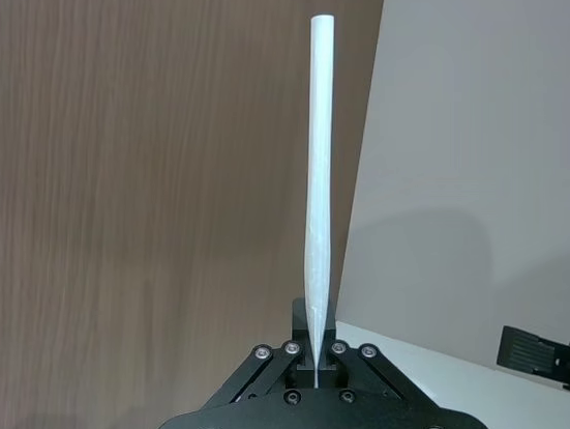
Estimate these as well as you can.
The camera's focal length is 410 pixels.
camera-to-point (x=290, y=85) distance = 46 cm
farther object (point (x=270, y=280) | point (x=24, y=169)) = Point (x=270, y=280)
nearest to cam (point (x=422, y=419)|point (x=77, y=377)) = Point (x=422, y=419)
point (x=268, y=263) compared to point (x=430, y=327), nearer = Point (x=268, y=263)
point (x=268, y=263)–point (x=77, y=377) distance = 25 cm
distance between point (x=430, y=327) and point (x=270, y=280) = 33 cm
